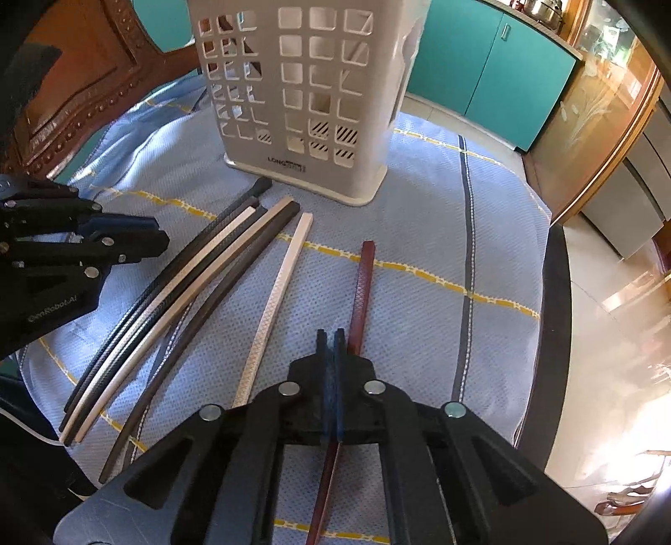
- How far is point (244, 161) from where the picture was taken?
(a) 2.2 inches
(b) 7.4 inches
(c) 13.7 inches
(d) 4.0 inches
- (b) 7.4 inches
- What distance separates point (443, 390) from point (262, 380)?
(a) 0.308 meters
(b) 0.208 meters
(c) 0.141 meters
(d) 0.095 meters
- (d) 0.095 meters
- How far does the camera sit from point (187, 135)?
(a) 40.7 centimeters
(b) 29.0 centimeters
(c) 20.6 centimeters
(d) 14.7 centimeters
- (c) 20.6 centimeters
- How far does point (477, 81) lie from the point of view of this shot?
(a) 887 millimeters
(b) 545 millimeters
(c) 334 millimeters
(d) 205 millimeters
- (a) 887 millimeters
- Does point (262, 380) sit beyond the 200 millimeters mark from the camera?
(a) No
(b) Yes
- (a) No
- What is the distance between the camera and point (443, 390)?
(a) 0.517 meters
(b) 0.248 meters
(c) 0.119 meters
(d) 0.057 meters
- (c) 0.119 meters
